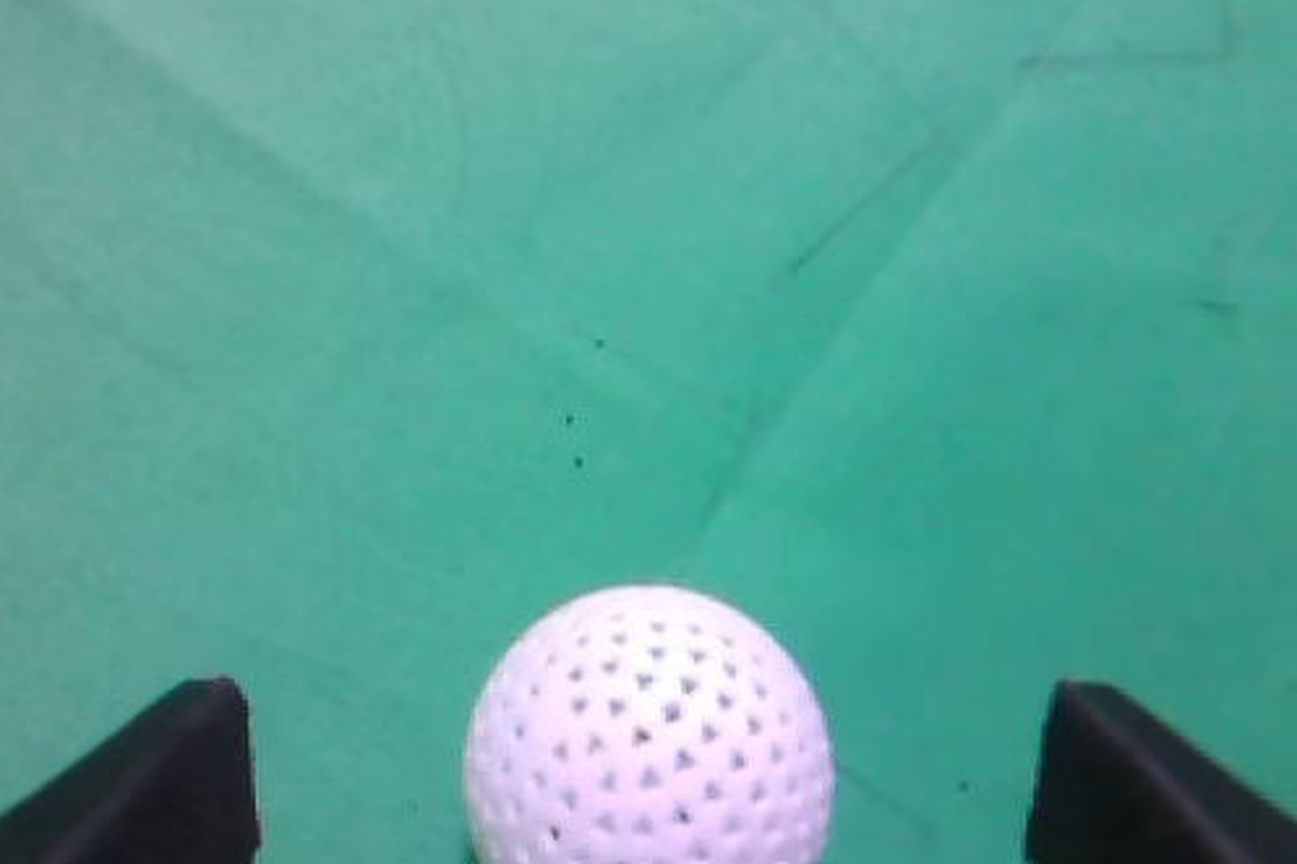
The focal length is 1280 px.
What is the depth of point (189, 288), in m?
0.167
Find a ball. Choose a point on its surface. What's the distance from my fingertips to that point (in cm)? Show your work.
Where the fingertips would meet: pixel (656, 781), depth ~ 12.0 cm
Ball: pixel (653, 779), depth ~ 12.4 cm
Forward = object depth - fingertip depth = 12.4 - 12.0 = 0.4 cm
Right of the fingertips ~ 0.0 cm
Down from the fingertips ~ 0.1 cm
Distance = sqrt(forward**2 + right**2 + down**2) = sqrt(0.4**2 + 0.0**2 + 0.1**2) = 0.4 cm
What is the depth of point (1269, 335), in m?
0.180
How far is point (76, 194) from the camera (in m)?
0.167
